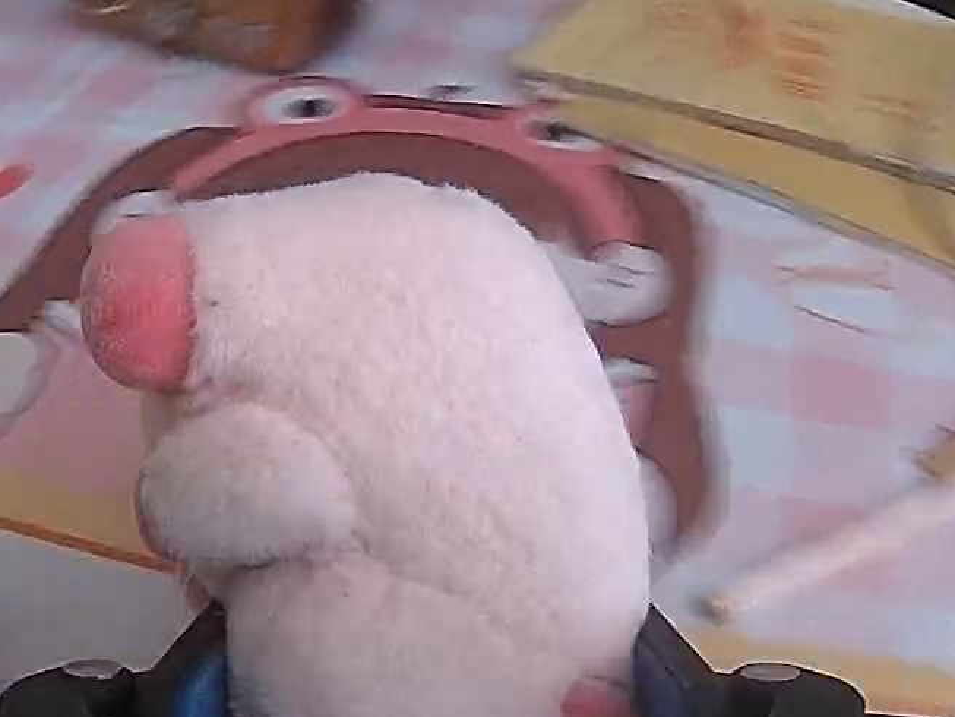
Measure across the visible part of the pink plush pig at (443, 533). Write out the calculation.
Real size ≈ 4.8 cm
Edge pixels: (208, 597), (644, 479)
Apparent size = sqrt((644 - 208)^2 + (597 - 479)^2) = 452 px
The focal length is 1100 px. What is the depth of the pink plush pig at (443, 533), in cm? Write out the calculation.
Distance = focal length * real size / apparent size = 1100 * 4.8 / 452 = 11.7 cm
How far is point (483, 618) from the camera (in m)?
0.107
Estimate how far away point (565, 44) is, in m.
0.396
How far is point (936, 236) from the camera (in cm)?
31.5
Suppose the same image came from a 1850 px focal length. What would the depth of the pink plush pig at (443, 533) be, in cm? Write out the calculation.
Distance = focal length * real size / apparent size = 1850 * 4.8 / 452 = 19.6 cm
